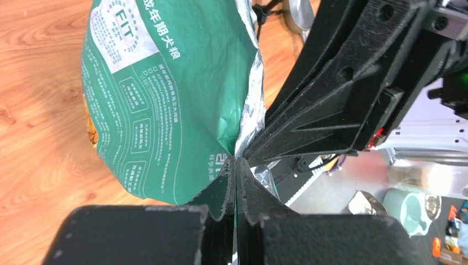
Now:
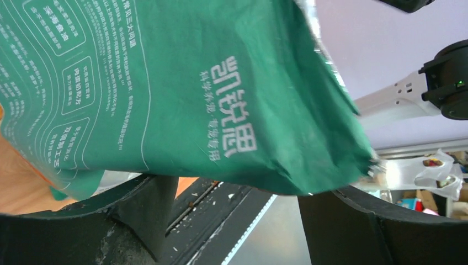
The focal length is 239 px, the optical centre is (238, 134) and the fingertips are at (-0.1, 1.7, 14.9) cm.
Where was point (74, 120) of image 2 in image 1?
[138, 160]
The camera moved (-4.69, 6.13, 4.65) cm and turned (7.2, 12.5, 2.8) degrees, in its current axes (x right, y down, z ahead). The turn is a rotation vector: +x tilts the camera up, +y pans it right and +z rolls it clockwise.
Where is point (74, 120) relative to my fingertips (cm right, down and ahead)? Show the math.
Same point in image 1: (138, 160)
Lens distortion: small
Corrected for the turn = (138, 160) rotated by (-7.2, -12.5, -2.8) degrees = (68, 204)
Parallax in y = 204 − 120 = 84 px
Pixels from centre = 204 − 134 = 70 px
Depth = (focal length × move down − pixels from centre × move ahead) ÷ parallax = (239 × 6.13 − 70 × 4.65) ÷ 84 = (1465.07 − 325.5) ÷ 84 = 1139.57 ÷ 84 = 13.6 cm
Right of the camera = (x − centre x) × depth ÷ focal length = (74 − 238) × 13.6 ÷ 239 = -9.3 cm
Down from the camera = (y − centre y) × depth ÷ focal length = (120 − 134) × 13.6 ÷ 239 = -0.8 cm
Offset = (right, down, depth) − fingertips = (-9.3, -0.8, 13.6) − (-0.1, 1.7, 14.9) = (-9.2, -2.5, -1.3) cm
Between the fingers? no
